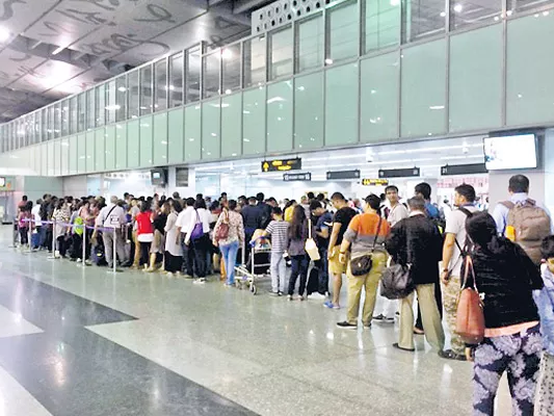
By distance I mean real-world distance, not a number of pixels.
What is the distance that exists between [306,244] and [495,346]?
5.48 m

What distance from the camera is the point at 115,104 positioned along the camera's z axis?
23.4 m

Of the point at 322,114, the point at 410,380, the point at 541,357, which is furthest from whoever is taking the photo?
the point at 322,114

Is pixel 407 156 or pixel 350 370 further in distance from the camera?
pixel 407 156

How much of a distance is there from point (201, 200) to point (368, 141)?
4.10m

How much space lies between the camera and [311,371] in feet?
16.5

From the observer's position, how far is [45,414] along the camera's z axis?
3.99 meters

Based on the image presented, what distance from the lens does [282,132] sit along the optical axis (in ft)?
48.6

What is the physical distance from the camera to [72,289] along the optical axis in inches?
380

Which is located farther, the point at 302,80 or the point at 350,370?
the point at 302,80

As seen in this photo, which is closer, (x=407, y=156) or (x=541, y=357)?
(x=541, y=357)

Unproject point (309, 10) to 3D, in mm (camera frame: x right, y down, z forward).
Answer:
(854, -5205, 14302)

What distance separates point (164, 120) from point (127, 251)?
7.99 meters

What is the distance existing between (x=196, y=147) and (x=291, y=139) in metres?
4.85

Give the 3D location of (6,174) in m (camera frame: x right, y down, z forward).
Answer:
(-16.07, -2.01, 32.71)

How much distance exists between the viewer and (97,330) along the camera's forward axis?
667 centimetres

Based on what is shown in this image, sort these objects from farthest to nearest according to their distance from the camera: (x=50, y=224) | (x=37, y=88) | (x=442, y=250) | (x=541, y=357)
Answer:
(x=37, y=88)
(x=50, y=224)
(x=442, y=250)
(x=541, y=357)

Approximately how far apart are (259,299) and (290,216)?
5.49ft

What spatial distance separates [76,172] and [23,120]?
10.3 m

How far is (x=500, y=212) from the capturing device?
5.23m

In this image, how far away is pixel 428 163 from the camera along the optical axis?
955 inches

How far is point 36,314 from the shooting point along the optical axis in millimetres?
7513

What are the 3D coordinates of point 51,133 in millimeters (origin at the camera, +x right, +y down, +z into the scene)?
(-12444, -4104, 30282)
